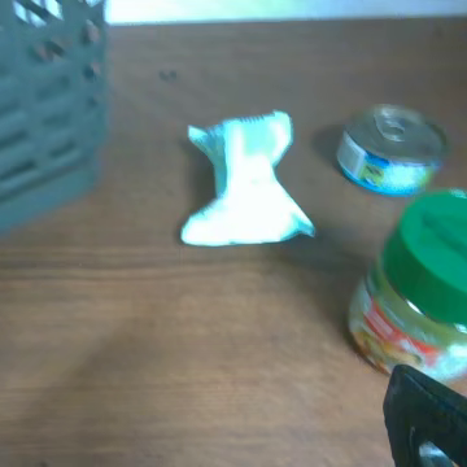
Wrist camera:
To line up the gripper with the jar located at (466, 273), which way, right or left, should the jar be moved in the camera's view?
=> Left
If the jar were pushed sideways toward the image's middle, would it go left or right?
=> Left
